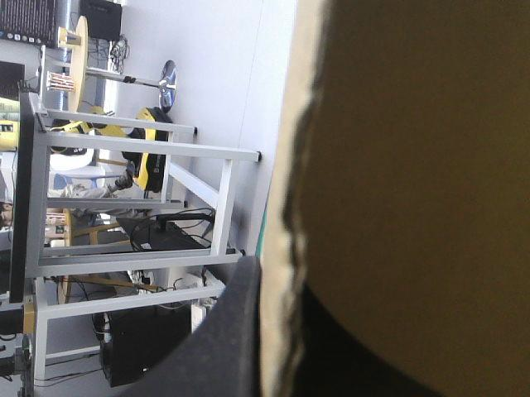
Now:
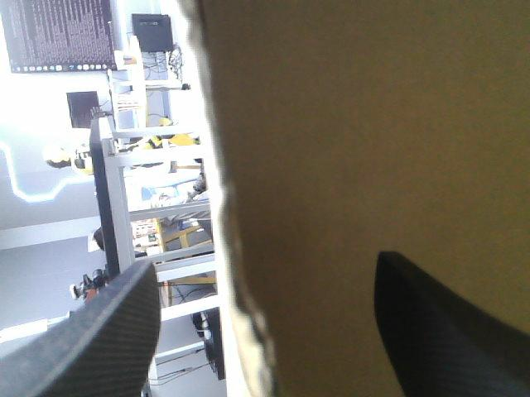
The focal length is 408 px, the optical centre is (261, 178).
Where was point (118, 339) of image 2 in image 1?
on the gripper
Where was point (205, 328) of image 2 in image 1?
[106, 331]
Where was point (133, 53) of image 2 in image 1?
[80, 34]
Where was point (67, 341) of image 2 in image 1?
on the gripper
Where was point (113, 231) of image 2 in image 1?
[26, 216]
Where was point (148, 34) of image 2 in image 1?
[94, 19]
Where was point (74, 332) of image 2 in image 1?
on the gripper
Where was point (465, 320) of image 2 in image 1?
on the gripper
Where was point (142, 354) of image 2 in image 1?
on the gripper
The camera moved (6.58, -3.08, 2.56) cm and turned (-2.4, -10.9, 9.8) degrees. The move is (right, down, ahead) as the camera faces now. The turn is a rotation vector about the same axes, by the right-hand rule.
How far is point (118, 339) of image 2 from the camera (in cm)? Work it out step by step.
Same point in image 1: it moves with the camera, so can't triangulate
Depth by eye ≈ 9.1 cm
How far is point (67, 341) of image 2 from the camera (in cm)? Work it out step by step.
Same point in image 1: it moves with the camera, so can't triangulate
Depth by eye ≈ 7.7 cm
